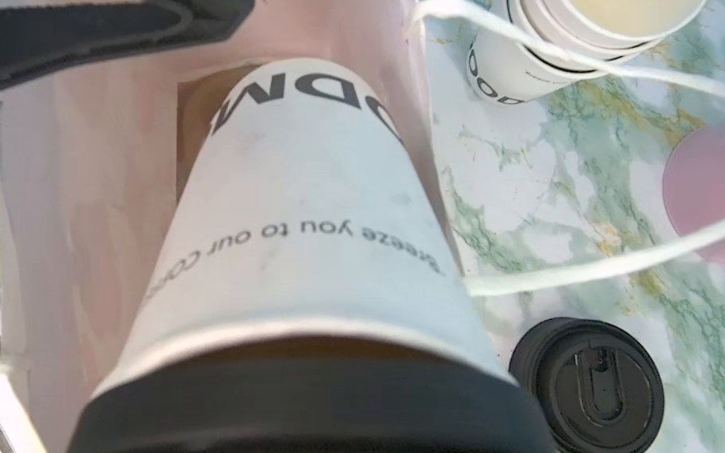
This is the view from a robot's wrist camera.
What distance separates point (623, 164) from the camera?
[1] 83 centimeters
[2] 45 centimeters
[2]
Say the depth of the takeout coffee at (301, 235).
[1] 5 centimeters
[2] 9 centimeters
[2]
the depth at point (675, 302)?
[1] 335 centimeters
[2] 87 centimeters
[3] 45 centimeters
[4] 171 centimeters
[3]
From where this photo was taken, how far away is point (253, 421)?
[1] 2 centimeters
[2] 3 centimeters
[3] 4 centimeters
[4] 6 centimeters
[4]
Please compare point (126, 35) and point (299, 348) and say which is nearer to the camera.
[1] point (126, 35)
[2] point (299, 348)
[2]
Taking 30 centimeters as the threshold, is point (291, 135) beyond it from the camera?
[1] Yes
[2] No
[2]
